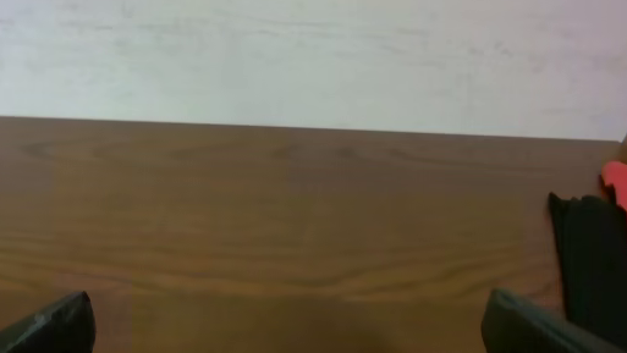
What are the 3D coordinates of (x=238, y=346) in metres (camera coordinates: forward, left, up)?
(0.275, 0.053, -0.120)

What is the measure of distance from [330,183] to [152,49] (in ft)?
1.045

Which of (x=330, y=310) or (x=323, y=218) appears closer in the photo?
(x=330, y=310)

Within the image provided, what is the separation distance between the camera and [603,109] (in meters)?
0.631

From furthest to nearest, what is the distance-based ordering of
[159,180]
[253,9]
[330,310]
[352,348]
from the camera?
[253,9]
[159,180]
[330,310]
[352,348]

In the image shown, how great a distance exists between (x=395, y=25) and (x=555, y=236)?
32.7 centimetres

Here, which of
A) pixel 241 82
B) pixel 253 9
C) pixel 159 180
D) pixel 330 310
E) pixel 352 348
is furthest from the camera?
pixel 241 82

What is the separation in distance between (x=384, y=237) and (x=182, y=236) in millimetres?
196

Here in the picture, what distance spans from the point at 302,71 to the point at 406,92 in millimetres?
157

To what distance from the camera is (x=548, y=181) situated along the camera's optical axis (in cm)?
52.8

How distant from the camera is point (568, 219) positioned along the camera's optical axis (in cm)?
43.5

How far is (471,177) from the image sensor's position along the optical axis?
522 millimetres

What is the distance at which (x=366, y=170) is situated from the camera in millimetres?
516

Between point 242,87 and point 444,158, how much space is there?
305 millimetres

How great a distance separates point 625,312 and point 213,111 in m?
0.521

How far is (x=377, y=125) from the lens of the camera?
62.2cm

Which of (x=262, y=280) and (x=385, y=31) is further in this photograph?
(x=385, y=31)

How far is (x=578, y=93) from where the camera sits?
2.018ft

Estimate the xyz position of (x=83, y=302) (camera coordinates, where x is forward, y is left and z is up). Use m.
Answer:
(0.089, 0.054, -0.030)

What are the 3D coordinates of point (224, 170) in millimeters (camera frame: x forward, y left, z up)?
(486, 111, 8)

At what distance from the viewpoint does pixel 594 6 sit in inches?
21.85

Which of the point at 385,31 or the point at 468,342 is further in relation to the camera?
the point at 385,31

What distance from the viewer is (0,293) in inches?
11.45
